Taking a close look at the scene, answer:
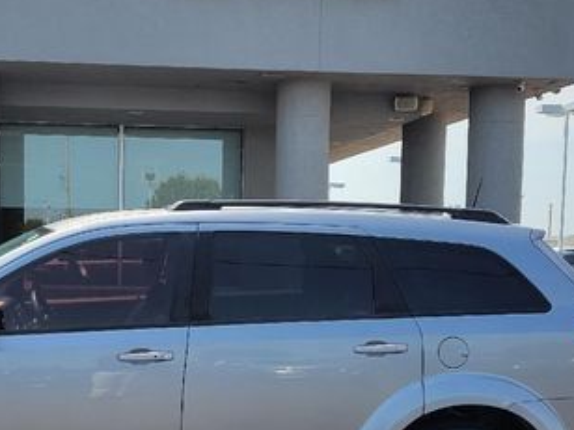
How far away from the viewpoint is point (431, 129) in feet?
51.0

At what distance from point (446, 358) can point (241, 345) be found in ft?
3.50

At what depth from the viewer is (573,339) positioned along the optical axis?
4904mm

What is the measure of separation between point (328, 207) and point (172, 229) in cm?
96

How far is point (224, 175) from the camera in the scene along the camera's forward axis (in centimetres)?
1487

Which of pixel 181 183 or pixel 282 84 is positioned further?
pixel 181 183

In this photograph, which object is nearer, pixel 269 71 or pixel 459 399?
pixel 459 399

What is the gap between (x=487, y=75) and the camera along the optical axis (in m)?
11.8

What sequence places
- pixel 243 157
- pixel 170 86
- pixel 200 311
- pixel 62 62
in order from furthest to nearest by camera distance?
pixel 243 157 > pixel 170 86 > pixel 62 62 > pixel 200 311

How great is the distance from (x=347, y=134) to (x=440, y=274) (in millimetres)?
11626

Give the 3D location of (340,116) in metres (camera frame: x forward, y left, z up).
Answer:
(14.17, -0.78, 1.48)

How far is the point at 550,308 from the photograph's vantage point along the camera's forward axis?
16.3 ft

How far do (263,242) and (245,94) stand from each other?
8362mm

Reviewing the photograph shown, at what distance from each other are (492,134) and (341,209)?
24.7ft

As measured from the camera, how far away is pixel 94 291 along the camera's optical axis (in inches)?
183

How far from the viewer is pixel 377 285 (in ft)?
16.0

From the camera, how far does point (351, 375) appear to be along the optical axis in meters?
4.63

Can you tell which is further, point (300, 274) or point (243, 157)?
point (243, 157)

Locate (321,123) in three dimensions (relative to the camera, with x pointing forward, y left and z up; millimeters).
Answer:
(11844, -421, 1150)

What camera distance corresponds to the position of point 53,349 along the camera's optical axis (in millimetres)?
4356

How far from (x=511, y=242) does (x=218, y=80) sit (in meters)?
7.43

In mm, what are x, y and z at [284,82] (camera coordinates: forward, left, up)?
(11831, 51, 1673)

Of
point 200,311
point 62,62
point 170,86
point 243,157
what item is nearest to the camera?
point 200,311
